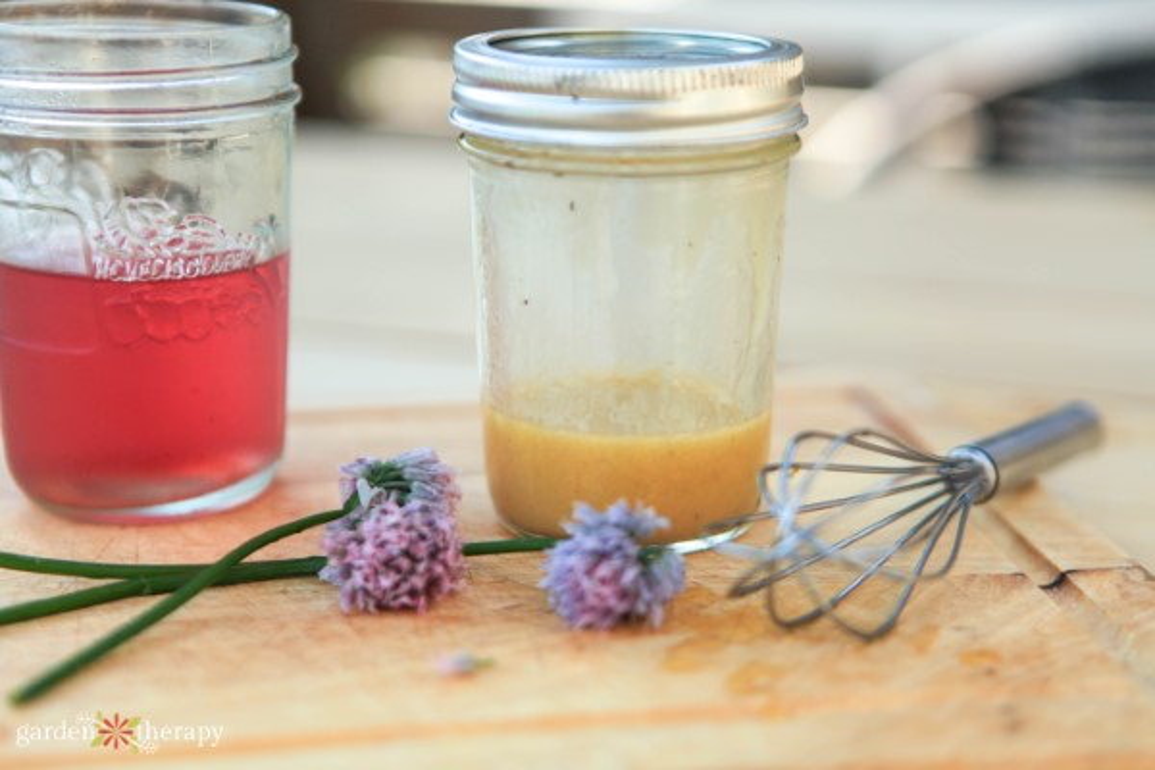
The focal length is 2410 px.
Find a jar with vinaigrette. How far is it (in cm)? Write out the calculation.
Position in the image: (628, 264)
Endpoints: (628, 33), (663, 538)
Apparent span = sqrt((663 - 628)**2 + (538 - 33)**2) = 506 px
Physical span ~ 10.3 cm
Depth = focal length * physical span / apparent span = 2410 * 10.3 / 506 = 49.1 cm
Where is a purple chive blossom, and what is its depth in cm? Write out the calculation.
Position in the image: (395, 534)
Endpoints: (376, 611), (418, 449)
Apparent span = sqrt((418 - 376)**2 + (611 - 449)**2) = 167 px
Physical span ~ 3.3 cm
Depth = focal length * physical span / apparent span = 2410 * 3.3 / 167 = 47.6 cm
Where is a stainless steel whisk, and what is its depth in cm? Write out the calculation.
Position in the image: (884, 514)
Endpoints: (730, 591), (1096, 418)
Apparent span = sqrt((1096 - 730)**2 + (591 - 418)**2) = 405 px
Physical span ~ 8.6 cm
Depth = focal length * physical span / apparent span = 2410 * 8.6 / 405 = 51.2 cm
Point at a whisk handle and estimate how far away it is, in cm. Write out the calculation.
Position in the image: (1038, 445)
Endpoints: (976, 501), (1098, 416)
Apparent span = sqrt((1098 - 976)**2 + (501 - 416)**2) = 149 px
Physical span ~ 3.4 cm
Depth = focal length * physical span / apparent span = 2410 * 3.4 / 149 = 55.0 cm
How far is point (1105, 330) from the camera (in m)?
0.699
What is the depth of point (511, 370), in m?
0.504
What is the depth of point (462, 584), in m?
0.484
